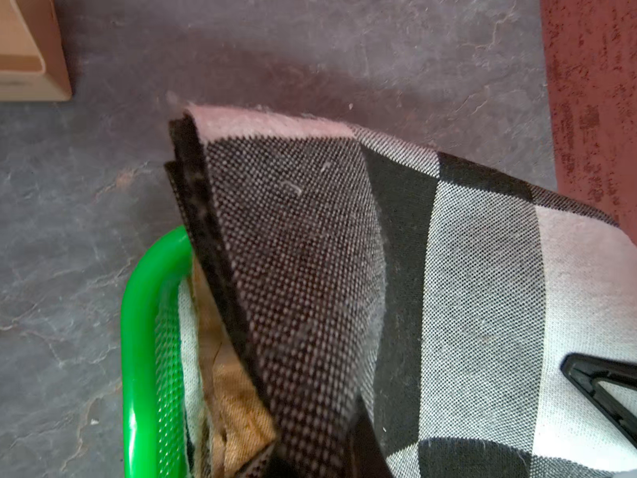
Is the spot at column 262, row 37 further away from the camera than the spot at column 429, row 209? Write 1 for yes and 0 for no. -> 1
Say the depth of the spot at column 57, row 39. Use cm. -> 23.7 cm
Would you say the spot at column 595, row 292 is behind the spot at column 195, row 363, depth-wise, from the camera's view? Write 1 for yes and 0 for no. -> 0
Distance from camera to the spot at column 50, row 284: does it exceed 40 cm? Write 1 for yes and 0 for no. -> 0
